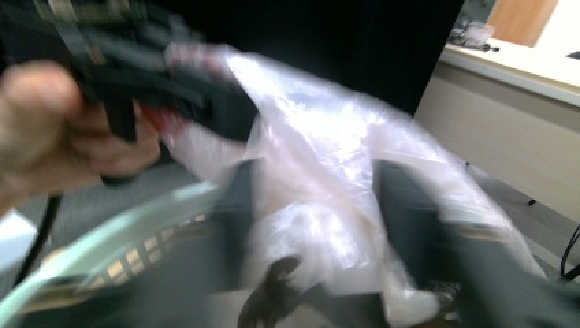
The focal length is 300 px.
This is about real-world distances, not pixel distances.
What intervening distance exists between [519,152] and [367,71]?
77.1 cm

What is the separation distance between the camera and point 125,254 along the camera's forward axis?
0.644 feet

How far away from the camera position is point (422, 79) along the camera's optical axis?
1279 mm

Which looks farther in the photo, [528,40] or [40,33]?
[528,40]

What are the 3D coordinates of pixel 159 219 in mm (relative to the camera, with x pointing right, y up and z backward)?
(-92, -39, -210)

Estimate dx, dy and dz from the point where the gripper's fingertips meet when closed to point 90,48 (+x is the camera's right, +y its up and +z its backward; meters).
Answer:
(-0.098, 0.060, -0.020)

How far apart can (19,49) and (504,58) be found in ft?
5.696

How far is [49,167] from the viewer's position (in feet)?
0.639

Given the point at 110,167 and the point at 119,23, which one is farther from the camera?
the point at 110,167

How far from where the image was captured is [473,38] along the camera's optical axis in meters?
1.507

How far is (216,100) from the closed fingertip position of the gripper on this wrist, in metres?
0.060

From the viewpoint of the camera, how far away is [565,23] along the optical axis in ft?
10.024

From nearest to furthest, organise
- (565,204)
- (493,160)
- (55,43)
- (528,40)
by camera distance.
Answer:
1. (55,43)
2. (565,204)
3. (493,160)
4. (528,40)

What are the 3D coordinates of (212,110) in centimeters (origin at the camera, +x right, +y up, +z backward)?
(-3.5, 2.5, -13.7)

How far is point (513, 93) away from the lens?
1.272m

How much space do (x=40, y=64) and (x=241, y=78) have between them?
0.095 m

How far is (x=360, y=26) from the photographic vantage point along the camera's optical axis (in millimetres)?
1356

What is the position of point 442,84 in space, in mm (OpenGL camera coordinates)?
(793, 415, -1523)

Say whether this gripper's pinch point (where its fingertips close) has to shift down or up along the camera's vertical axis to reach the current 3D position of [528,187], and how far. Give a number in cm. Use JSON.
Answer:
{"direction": "down", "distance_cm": 9.8}

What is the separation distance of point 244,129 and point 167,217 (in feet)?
0.379

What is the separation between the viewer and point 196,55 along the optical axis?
0.490ft

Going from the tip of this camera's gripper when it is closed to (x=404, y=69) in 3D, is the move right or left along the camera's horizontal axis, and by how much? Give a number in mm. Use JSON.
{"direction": "right", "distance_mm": 499}

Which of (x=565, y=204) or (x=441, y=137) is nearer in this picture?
(x=565, y=204)

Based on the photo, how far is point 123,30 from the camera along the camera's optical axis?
160 millimetres

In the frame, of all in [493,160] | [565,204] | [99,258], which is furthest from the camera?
[493,160]

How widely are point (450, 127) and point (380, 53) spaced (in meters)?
0.578

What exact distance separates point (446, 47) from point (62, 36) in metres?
1.705
